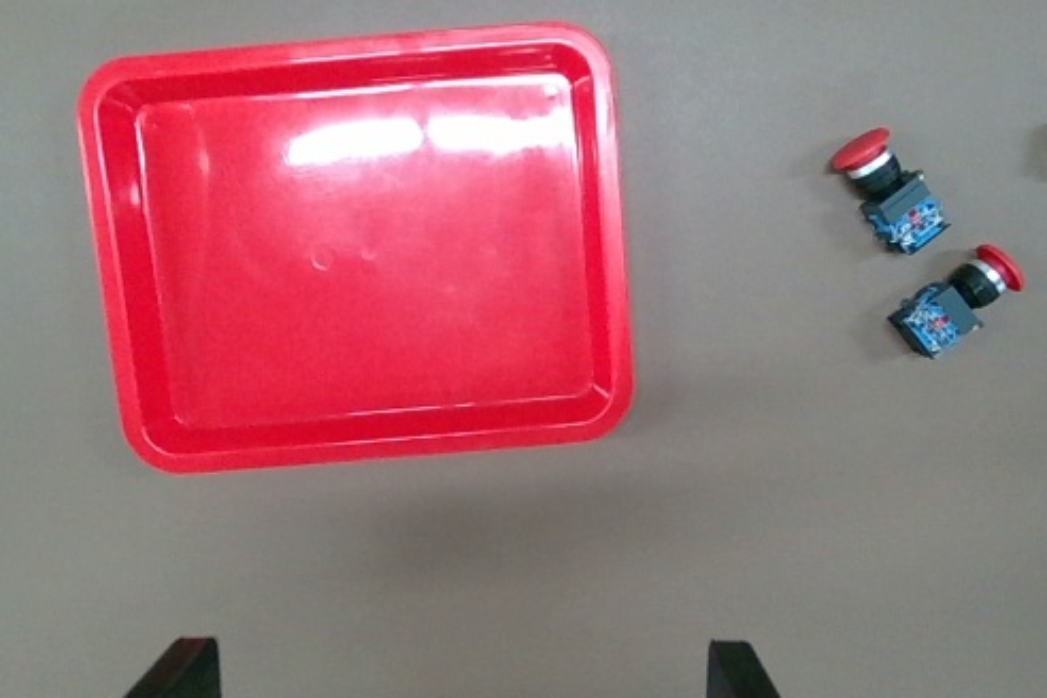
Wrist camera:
**Question:** how wide would u say the red tray at pixel (362, 235) is
**Answer:** I'd estimate 32.7 cm.

**Question:** What is the distance between the camera and the red tray at pixel (362, 235)?
**Answer:** The red tray at pixel (362, 235) sits about 54.5 cm away.

